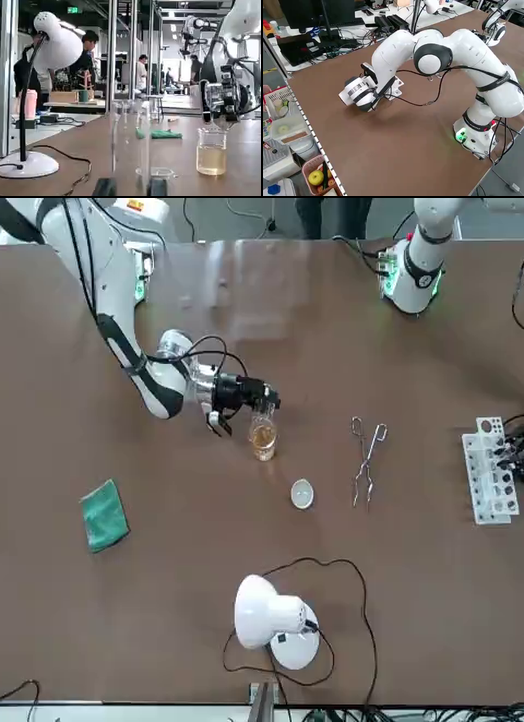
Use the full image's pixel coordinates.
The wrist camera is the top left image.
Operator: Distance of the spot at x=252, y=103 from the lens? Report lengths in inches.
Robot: 37.0 in
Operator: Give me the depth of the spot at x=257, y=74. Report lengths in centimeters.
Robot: 97.6 cm
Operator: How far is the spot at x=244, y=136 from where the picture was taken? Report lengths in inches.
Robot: 50.2 in
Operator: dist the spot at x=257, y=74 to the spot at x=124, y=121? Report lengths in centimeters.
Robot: 92.2 cm
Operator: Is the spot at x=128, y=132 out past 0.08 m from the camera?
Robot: yes
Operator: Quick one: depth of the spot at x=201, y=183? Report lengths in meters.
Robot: 0.682 m
